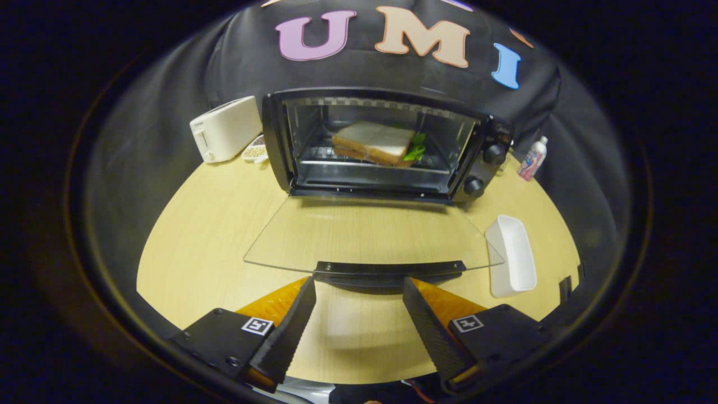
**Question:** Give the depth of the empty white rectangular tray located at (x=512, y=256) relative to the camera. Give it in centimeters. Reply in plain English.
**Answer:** Roughly 24.1 centimetres from the viewpoint.

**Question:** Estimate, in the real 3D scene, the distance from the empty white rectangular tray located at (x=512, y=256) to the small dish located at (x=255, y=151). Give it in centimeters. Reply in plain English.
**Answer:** approx 60.3 centimetres

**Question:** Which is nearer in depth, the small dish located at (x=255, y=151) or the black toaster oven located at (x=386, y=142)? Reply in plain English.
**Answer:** The black toaster oven is the nearer one.

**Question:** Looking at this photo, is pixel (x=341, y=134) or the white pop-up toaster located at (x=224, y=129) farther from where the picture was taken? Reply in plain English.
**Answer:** The white pop-up toaster located at (x=224, y=129), it's more distant.

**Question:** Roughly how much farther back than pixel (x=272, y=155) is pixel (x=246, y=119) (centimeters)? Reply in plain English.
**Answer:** Pixel (x=246, y=119) sits 15.9 centimetres further back.

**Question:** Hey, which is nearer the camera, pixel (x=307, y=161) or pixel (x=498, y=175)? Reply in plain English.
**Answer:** Pixel (x=307, y=161) is the nearer one.

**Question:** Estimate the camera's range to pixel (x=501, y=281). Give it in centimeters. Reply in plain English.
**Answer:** Around 18.4 centimetres.

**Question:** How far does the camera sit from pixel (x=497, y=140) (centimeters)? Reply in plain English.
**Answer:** I'd estimate 19.1 centimetres.

